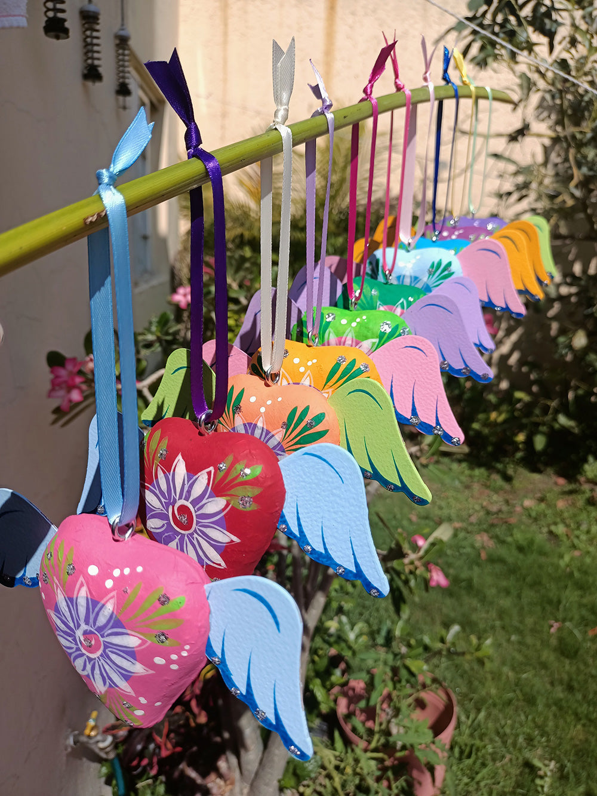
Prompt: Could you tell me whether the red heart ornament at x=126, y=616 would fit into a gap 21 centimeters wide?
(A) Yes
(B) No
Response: A

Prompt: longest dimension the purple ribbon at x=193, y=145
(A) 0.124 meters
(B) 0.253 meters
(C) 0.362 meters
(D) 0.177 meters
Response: D

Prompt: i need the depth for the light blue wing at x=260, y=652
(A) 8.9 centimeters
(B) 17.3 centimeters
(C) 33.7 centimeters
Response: C

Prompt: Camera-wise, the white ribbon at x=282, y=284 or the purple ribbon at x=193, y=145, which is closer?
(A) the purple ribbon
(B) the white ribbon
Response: A

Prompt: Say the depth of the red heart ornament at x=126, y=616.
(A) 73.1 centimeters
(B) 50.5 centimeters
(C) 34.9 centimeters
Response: C

